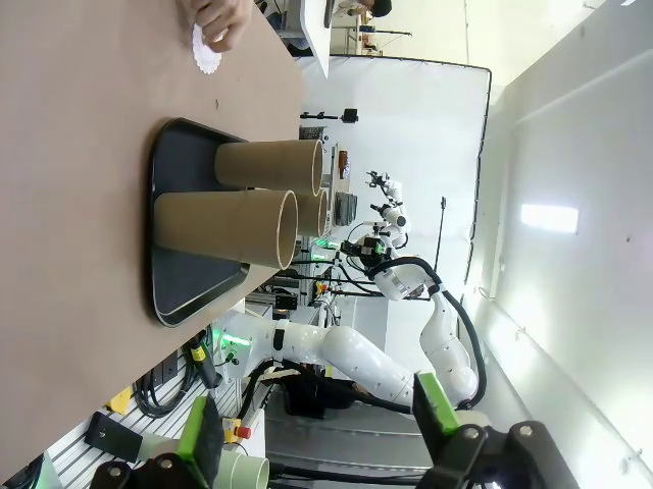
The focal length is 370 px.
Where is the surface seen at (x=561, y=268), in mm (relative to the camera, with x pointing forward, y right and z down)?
(2395, 1798, 149)

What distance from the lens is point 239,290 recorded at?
2.329 feet

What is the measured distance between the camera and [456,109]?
3260mm

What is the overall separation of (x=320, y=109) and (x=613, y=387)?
3.254 meters

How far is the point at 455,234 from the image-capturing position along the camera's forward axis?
3604 millimetres

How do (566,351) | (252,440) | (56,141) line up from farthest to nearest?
(566,351)
(252,440)
(56,141)

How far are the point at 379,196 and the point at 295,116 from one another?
2538 millimetres

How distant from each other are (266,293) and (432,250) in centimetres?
189.9

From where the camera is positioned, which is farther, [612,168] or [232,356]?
[612,168]

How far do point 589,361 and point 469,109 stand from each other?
2.521 meters

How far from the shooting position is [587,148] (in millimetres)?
2071

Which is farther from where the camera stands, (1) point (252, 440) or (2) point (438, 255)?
(2) point (438, 255)

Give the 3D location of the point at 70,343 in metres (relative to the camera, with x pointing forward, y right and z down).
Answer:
(0.274, -0.229, 0.086)

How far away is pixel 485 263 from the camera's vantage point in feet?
12.920

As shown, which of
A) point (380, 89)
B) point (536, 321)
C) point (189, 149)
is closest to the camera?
point (189, 149)

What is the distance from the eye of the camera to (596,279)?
1918mm

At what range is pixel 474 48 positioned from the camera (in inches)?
171.17

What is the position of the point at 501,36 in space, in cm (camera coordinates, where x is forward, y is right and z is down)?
(421.4, 252.4, -301.9)

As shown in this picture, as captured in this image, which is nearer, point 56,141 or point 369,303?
point 56,141

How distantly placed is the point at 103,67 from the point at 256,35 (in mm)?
446

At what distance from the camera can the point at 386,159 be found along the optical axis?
3.435m

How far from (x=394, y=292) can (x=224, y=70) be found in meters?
0.853

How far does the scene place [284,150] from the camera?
1.687 feet
